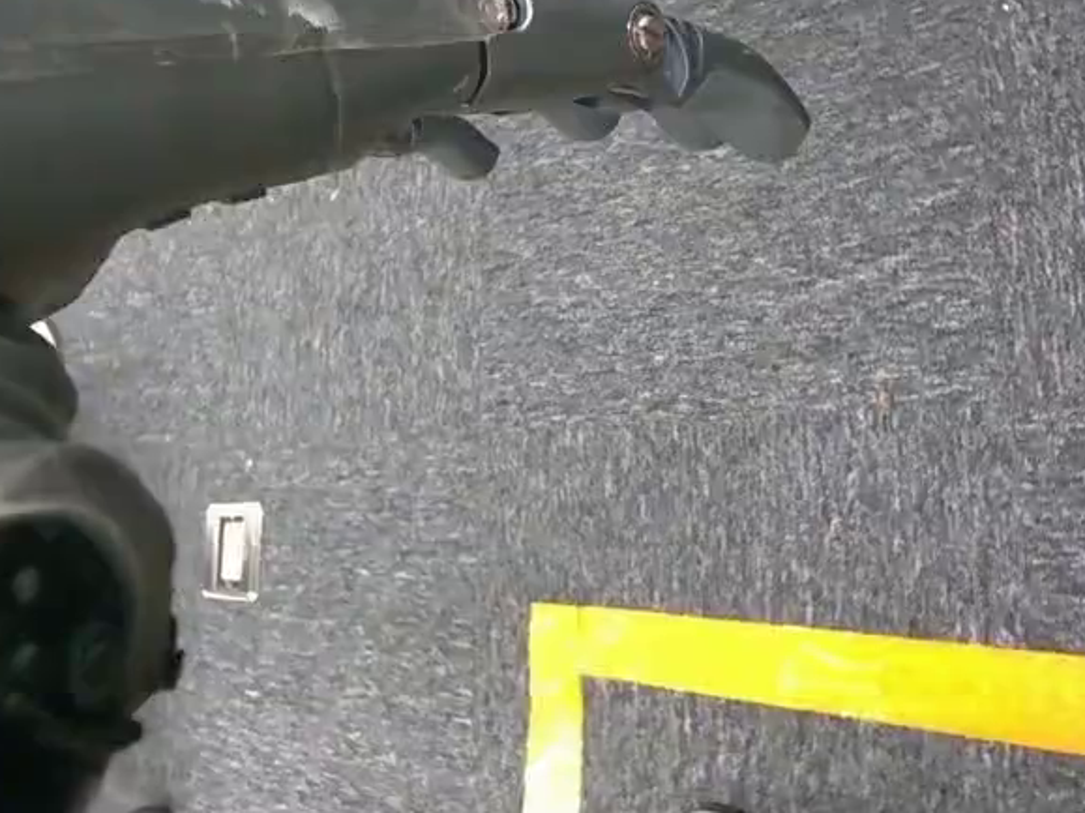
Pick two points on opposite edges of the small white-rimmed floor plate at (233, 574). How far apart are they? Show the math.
Actual span ≈ 11.7 cm
Opposite edges: (231, 600), (234, 502)
Span in the image = √((234 - 231)² + (600 - 502)²) = 98 px
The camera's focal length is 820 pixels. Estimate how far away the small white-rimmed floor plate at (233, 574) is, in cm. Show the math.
Depth = focal length × actual span / span in the image = 820 × 11.7 / 98 = 97.9 cm
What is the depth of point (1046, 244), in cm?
54.9
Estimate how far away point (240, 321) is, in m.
1.04
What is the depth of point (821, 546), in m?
0.60
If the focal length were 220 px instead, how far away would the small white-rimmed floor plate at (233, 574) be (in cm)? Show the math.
Depth = focal length × actual span / span in the image = 220 × 11.7 / 98 = 26.3 cm
